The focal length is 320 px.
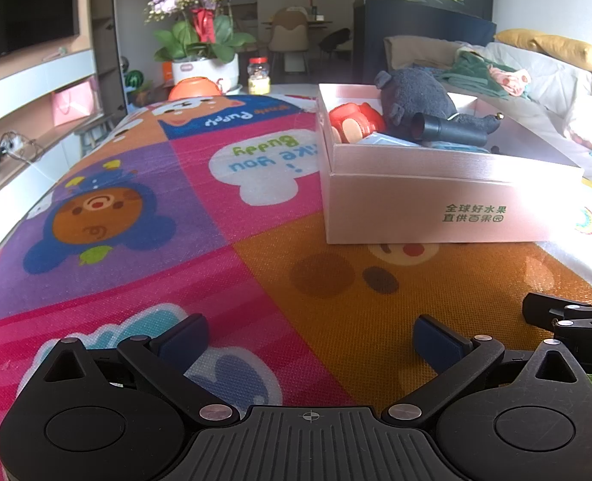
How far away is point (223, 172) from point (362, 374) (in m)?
0.23

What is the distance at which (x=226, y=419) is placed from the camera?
0.06 meters

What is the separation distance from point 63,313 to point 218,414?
15.5 cm

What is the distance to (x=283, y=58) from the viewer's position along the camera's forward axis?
11.687ft

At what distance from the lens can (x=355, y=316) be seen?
16.2 centimetres

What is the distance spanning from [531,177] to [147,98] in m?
3.50

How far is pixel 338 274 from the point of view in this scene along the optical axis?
18.7 centimetres

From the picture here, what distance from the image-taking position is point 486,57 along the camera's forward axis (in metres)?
1.45

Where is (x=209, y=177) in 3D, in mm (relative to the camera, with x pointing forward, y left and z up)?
(289, 81, 59)

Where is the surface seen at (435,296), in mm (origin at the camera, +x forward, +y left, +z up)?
(169, -80, -32)

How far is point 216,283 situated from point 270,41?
389.7 cm

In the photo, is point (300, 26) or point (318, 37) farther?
point (318, 37)

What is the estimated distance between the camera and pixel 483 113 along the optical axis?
29.6 cm

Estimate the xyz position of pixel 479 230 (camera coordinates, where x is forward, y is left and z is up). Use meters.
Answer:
(0.196, -0.126, 0.007)

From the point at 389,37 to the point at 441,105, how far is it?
181.1cm

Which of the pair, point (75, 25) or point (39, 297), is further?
point (75, 25)

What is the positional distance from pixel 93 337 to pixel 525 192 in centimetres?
28.3

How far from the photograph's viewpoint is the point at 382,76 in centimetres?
27.0

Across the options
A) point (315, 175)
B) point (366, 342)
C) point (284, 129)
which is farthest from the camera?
point (284, 129)

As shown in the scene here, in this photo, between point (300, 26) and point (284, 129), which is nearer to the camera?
point (284, 129)

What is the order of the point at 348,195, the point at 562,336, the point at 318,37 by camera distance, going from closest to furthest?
1. the point at 562,336
2. the point at 348,195
3. the point at 318,37

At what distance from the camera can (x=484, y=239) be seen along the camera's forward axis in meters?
0.20

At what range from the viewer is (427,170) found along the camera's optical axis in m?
0.17
